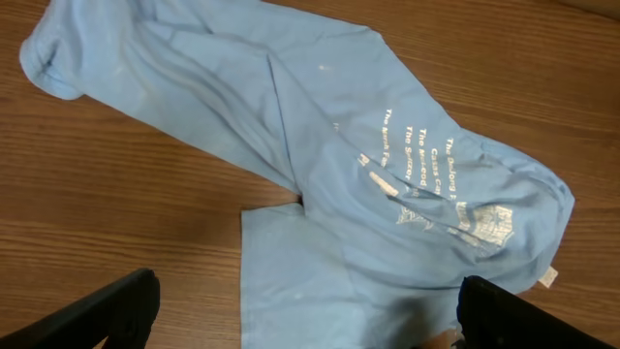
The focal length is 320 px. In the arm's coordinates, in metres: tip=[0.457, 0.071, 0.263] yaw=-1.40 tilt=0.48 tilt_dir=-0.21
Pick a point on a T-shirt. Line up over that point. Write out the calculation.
T-shirt: at (269, 82)
Going straight down, the gripper lands at: (265, 200)
Gap right in the picture ~ 0.004 m
Gap up in the picture ~ 0.133 m
Picture right, in the arm's axes = (cos(yaw), sin(yaw)) = (cos(-1.40), sin(-1.40)) = (0.170, -0.985)
Picture up, in the arm's axes = (-sin(yaw), cos(yaw)) = (0.985, 0.170)
Move = gap right * picture right + gap up * picture up = 0.004 * (0.170, -0.985) + 0.133 * (0.985, 0.170) = (0.132, 0.019) m
Target = tip + move = (0.457, 0.071) + (0.132, 0.019) = (0.589, 0.090) m
Length of the move = sqrt(0.132**2 + 0.019**2) = 0.133 m
Lined up before moving (within 0.02 m)? 0.133 >= 0.02, so no
